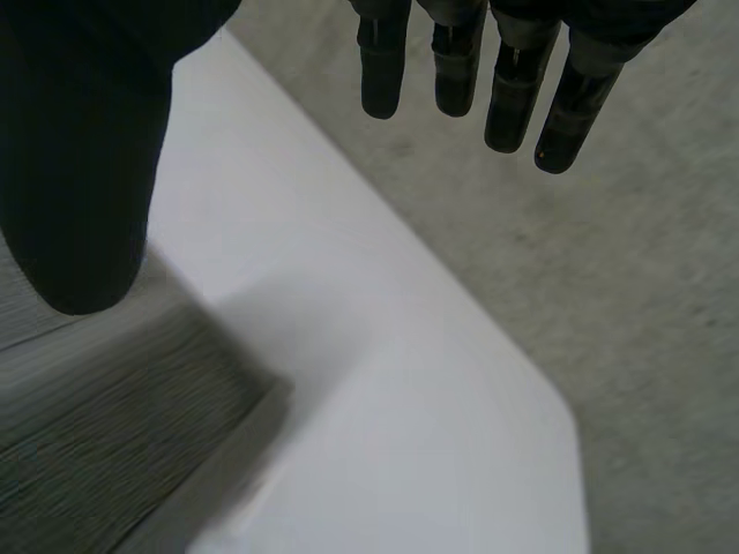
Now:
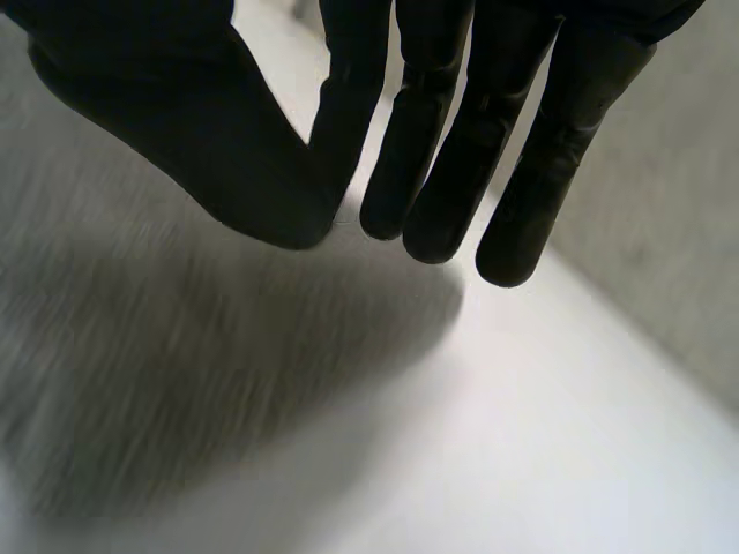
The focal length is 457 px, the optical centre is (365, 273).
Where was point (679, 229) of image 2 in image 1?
[433, 123]
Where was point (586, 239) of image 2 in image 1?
[358, 131]
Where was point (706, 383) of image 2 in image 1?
[447, 262]
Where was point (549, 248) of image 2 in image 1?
[324, 139]
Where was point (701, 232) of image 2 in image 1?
[449, 127]
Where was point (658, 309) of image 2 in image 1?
[415, 199]
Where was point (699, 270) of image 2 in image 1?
[446, 163]
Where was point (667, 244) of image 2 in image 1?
[424, 137]
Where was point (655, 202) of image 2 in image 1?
[415, 96]
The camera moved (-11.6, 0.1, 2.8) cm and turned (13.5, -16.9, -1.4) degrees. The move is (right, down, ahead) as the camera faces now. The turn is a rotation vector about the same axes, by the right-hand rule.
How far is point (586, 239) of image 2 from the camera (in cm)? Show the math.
Match in image 1: (358, 131)
Lens distortion: small
Without the rotation = (358, 131) rotated by (-13.5, 16.9, 1.4) degrees = (496, 242)
Parallax in x = 496 - 586 = -90 px
Pixels from centre = 496 - 365 = 131 px
Depth = (focal length * move right - pixels from centre * move ahead) / parallax = (457 * (-11.6) - 131 * 2.8) / (-90) = (-5301.2 - 366.8) / (-90) = -5668 / (-90) = 63.0 cm
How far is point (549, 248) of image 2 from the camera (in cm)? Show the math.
Match in image 1: (324, 139)
Lens distortion: small
Without the rotation = (324, 139) rotated by (-13.5, 16.9, 1.4) degrees = (462, 250)
Parallax in x = 462 - 549 = -87 px
Pixels from centre = 462 - 365 = 97 px
Depth = (focal length * move right - pixels from centre * move ahead) / parallax = (457 * (-11.6) - 97 * 2.8) / (-87) = (-5301.2 - 271.6) / (-87) = -5572.8 / (-87) = 64.1 cm
